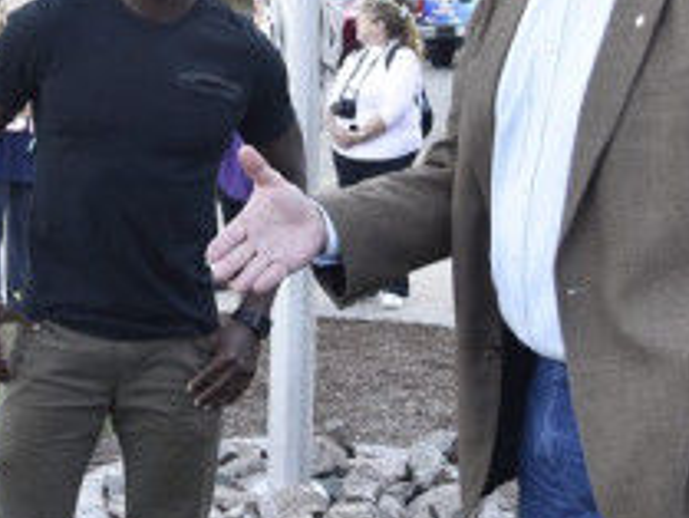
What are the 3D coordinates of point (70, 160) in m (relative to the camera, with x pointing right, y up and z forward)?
(-0.64, 0.23, 3.54)

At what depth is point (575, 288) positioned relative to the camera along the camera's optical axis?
2.54 metres

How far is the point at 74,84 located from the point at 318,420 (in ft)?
12.5

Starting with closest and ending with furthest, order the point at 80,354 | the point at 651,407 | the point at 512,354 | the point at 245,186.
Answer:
the point at 651,407
the point at 512,354
the point at 80,354
the point at 245,186

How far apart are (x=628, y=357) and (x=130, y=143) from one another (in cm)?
146

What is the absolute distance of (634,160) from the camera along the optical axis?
247 centimetres

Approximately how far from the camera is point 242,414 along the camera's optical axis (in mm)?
7260

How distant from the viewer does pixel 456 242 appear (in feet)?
9.57

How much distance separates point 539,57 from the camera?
2.68 metres

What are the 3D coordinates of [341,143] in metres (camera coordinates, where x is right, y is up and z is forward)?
(-0.03, 0.71, 9.56)

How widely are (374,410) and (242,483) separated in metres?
1.46

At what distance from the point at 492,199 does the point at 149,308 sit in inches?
42.6

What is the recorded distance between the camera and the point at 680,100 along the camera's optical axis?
2.45 meters

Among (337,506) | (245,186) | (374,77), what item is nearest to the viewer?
(337,506)

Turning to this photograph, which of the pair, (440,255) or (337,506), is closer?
(440,255)

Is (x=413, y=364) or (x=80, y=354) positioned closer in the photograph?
(x=80, y=354)

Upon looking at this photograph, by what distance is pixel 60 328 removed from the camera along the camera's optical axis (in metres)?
3.57

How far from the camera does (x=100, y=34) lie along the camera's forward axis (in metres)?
3.54

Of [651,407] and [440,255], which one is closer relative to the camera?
[651,407]

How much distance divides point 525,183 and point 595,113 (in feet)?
0.75

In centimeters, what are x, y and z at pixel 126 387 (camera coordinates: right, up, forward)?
(-51, -30, 358)

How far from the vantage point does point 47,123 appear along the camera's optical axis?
3565 millimetres

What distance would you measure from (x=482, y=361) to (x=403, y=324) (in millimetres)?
6453
